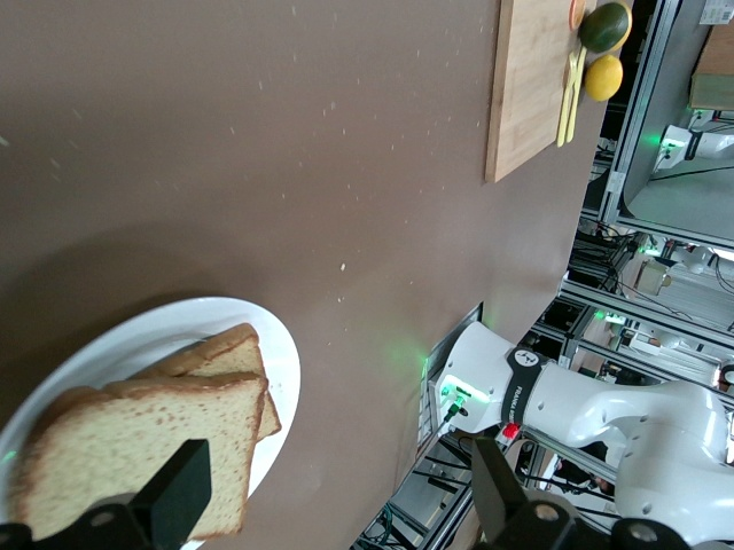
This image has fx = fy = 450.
[request] From the wrist cam's point of view, where is the plate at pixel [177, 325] relative to the gripper's aim, horizontally and vertically? Report lengths in millimetres. Use signs: + is right and down.
[reply] (-116, -21)
[request] What's the camera depth reading for the slice at pixel [108, 440]? Report lengths in millimetres.
[reply] 247
[request] Give the along-axis distance from the fingertip plane to the plate. Report lengths in millimetres.
[reply] 127
[request] Sideways, where's the slice at pixel [108, 440] compared to the fingertips? Report lengths in millimetres. Positive means right.
[reply] -137
